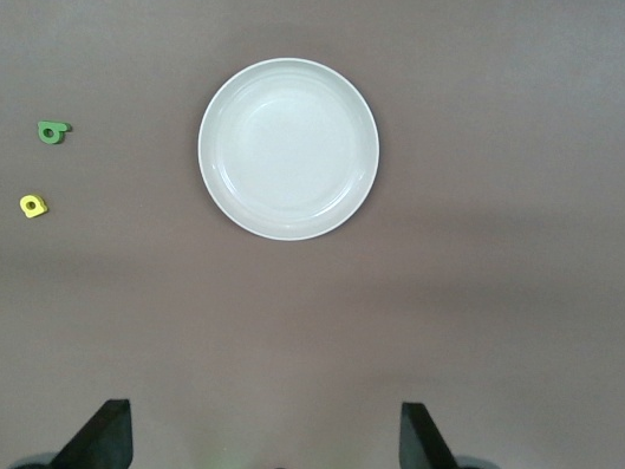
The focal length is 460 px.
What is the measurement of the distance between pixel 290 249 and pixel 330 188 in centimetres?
9.1

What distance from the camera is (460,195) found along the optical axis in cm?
54.7

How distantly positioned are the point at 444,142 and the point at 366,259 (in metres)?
0.165

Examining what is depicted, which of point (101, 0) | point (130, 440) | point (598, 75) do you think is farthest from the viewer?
point (598, 75)

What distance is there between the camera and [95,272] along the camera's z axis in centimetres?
56.7

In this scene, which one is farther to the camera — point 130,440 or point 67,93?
point 67,93

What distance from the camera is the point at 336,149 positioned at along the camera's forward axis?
525mm

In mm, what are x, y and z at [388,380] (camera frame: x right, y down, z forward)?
(103, 200, 619)

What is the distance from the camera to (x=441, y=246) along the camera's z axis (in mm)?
564

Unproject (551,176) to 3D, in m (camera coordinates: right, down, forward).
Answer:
(0.280, -0.068, 0.542)

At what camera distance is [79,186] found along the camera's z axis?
0.535 meters

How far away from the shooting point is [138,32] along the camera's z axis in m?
0.488

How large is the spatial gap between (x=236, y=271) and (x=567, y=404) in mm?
494

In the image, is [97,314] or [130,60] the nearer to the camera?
[130,60]

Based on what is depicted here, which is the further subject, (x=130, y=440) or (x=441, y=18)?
(x=441, y=18)

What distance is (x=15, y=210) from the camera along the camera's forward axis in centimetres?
54.2

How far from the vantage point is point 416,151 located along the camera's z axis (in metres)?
0.531

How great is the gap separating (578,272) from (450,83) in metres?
0.289

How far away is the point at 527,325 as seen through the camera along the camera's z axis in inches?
23.53

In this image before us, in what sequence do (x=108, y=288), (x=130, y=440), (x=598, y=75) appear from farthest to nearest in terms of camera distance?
1. (x=108, y=288)
2. (x=598, y=75)
3. (x=130, y=440)

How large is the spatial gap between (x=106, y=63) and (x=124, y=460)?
47.1cm

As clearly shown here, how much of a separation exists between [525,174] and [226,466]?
570 millimetres

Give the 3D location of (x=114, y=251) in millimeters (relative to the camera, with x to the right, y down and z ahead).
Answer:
(-246, 21, 559)
